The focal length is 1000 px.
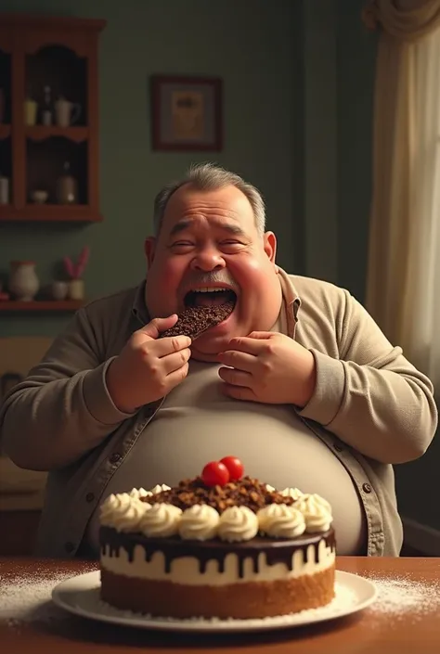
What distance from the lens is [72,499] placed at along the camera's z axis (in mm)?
1754

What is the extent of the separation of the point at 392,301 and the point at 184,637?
119 inches

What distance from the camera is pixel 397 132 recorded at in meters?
4.01

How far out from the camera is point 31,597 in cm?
126

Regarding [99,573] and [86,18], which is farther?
[86,18]

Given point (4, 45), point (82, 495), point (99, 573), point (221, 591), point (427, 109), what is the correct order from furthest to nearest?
point (4, 45)
point (427, 109)
point (82, 495)
point (99, 573)
point (221, 591)

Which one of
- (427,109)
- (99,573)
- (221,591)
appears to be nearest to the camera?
(221,591)

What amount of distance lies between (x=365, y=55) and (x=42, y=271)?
72.3 inches

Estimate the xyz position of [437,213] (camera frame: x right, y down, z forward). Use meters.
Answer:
(0.83, -0.43, 3.81)

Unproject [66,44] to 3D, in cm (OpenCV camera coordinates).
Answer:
(-72, -132, 469)

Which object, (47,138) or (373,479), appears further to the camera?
(47,138)

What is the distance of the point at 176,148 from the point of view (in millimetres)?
4969

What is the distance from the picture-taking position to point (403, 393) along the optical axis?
177cm

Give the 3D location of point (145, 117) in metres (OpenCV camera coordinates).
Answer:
(-0.37, -1.04, 4.97)

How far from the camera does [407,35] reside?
388cm

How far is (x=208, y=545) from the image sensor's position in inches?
42.1

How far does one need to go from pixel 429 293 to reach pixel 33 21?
2256mm

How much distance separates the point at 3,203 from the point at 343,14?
1.87 meters

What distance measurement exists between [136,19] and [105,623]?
4228 mm

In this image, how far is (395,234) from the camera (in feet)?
13.1

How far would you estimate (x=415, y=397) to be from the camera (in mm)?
1788

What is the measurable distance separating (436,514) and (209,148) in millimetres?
2158

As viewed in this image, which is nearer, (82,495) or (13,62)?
(82,495)
